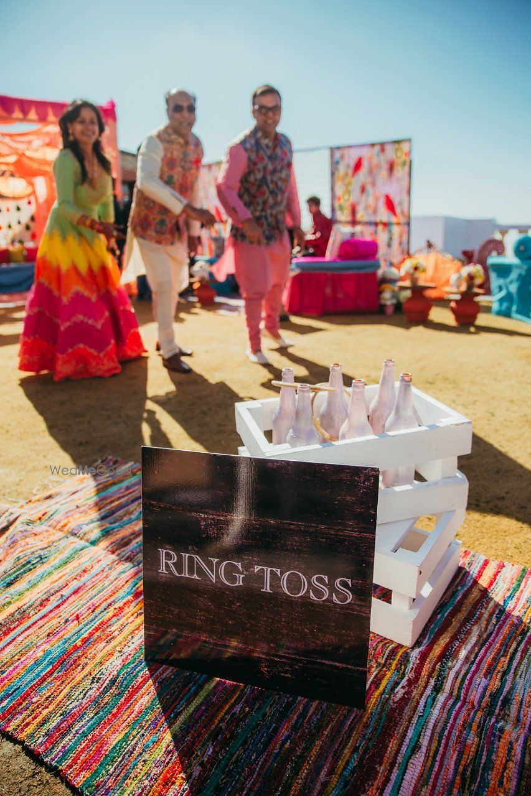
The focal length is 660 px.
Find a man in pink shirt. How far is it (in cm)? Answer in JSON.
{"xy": [260, 219], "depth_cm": 375.2}
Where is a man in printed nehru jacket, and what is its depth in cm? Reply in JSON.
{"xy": [167, 217], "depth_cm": 357.8}
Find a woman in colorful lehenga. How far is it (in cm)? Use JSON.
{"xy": [78, 267], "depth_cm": 357.3}
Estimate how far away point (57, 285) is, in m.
3.60
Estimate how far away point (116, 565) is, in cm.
196.5
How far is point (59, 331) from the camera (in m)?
3.60
